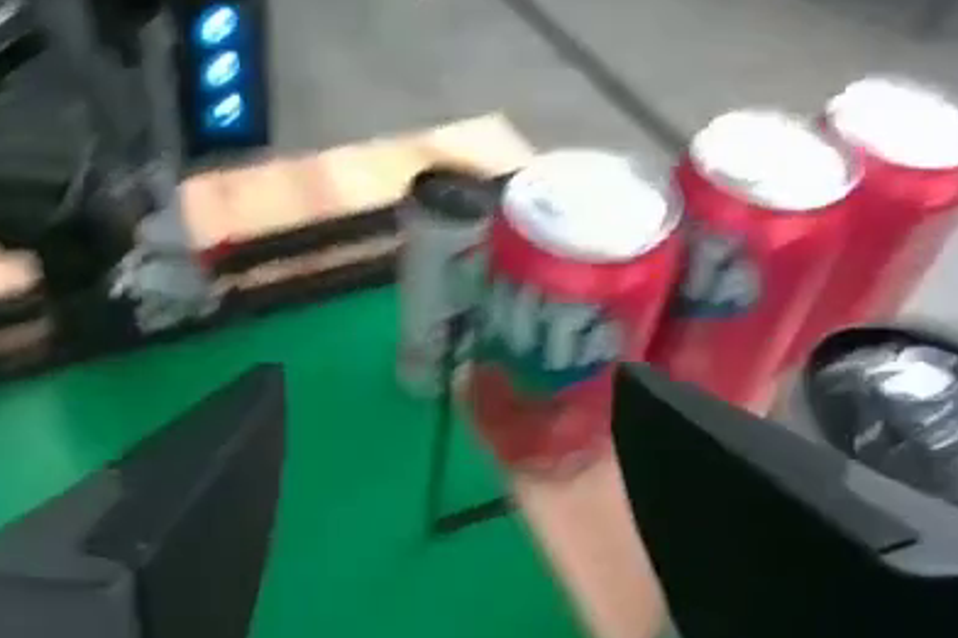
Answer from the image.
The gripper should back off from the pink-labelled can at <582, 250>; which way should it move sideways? left
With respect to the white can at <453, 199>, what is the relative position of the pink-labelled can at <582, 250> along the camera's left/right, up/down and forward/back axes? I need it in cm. right: 2.4 cm, down: 3.3 cm, back: 20.3 cm
